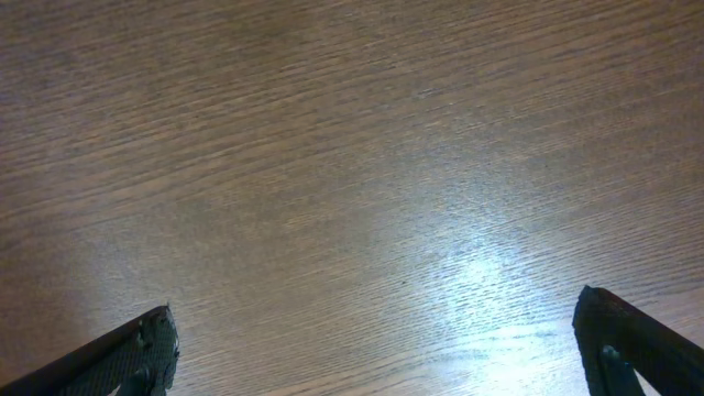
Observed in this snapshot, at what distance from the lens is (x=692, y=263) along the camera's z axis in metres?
0.241

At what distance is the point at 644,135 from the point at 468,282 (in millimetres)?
135

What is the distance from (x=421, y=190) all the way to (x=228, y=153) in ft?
0.352

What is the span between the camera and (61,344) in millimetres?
206

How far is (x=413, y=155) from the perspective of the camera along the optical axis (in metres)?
0.196

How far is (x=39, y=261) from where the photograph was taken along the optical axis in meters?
0.190

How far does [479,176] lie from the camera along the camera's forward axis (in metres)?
0.205

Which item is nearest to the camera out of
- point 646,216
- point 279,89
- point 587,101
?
point 279,89

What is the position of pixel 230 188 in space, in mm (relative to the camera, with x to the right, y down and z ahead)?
(-63, -4, 190)

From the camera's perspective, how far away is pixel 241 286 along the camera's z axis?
0.208m

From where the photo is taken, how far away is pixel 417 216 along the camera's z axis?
0.680 ft

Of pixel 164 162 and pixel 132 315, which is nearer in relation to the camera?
pixel 164 162

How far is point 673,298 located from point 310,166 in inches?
10.61

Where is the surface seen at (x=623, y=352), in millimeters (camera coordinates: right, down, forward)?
(56, 32, 72)

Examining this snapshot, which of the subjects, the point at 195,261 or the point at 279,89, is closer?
the point at 279,89

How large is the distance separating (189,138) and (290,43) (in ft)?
0.228

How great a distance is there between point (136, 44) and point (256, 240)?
4.43 inches

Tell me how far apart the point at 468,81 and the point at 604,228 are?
0.133m

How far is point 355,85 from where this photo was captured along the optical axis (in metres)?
0.182

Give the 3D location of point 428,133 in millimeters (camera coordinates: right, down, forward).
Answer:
(43, -34, 194)

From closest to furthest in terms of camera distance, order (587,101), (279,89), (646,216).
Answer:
(279,89) < (587,101) < (646,216)

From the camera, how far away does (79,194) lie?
0.182 metres
